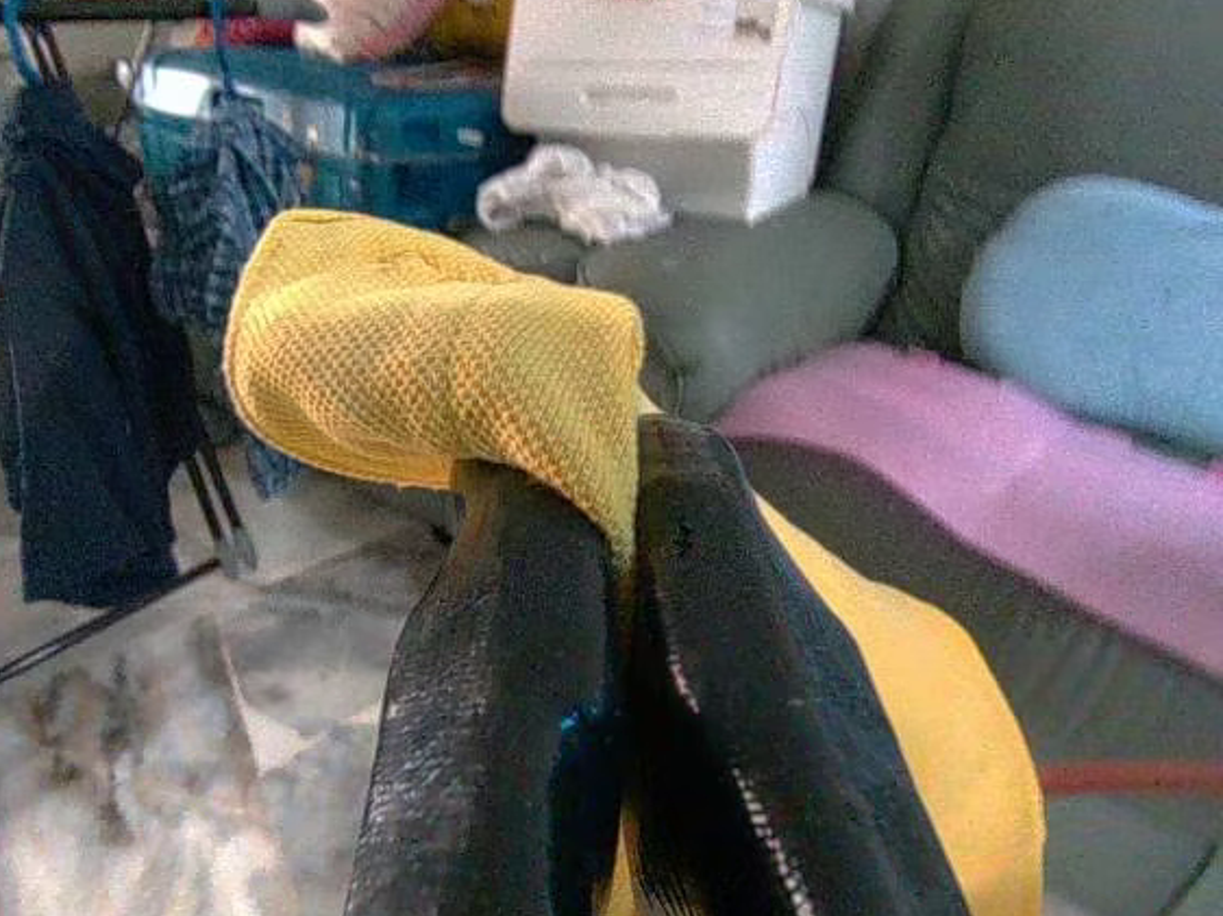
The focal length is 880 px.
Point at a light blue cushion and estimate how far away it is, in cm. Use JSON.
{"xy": [1095, 294], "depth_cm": 100.2}
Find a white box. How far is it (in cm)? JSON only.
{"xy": [693, 81], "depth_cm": 102.0}
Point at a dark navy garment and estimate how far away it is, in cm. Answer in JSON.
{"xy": [75, 414], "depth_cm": 75.2}
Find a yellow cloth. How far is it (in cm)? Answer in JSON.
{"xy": [388, 353], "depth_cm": 8.3}
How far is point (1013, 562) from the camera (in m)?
0.78
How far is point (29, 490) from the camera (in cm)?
73.9
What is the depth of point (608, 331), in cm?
7.8
